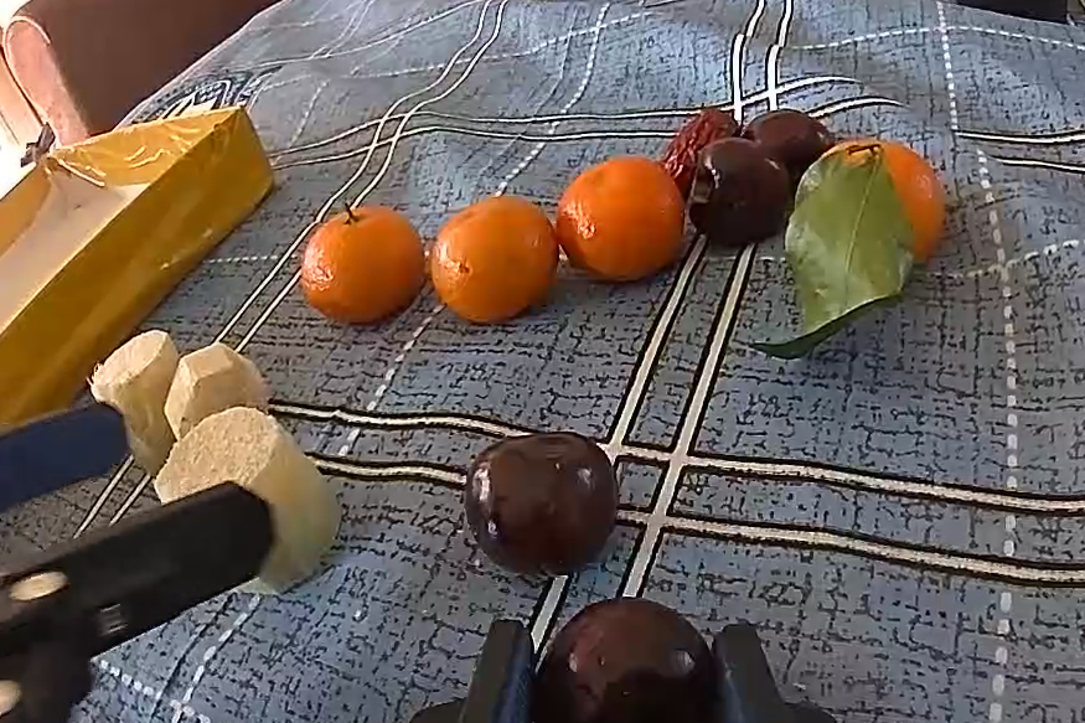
Sorting objects by depth in ascending order, with depth measured from the camera, which comes last, the dark plum or the oranges?
=> the oranges
If the robot shifts sideways to the camera's left, does it go toward or away from the blue plaid cloth at (1062, 386)?
=> away from
A scan reads the image's pixels row by row starting from the bottom. Which does it reach first, the oranges or the dark plum?
=> the dark plum
